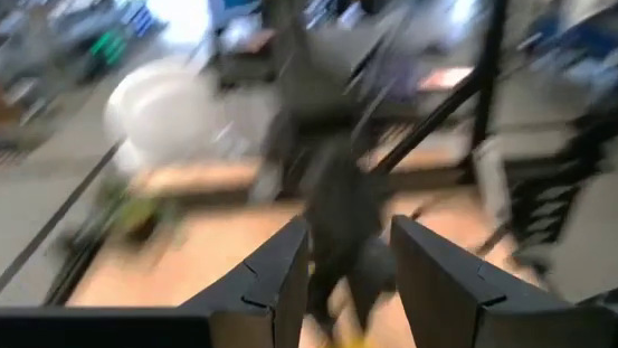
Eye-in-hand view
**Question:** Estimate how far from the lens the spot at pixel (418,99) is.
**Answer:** 89.2 centimeters

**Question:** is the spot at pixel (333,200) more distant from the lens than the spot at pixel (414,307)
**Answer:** yep

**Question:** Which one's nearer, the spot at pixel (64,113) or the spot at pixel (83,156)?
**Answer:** the spot at pixel (83,156)

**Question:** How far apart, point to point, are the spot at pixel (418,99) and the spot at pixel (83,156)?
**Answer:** 298.9 centimeters

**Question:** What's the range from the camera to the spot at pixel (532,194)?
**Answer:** 73.1 centimeters

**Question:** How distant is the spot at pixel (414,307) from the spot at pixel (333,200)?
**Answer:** 18.5 centimeters

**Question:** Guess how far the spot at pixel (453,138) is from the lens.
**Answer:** 87.1 centimeters

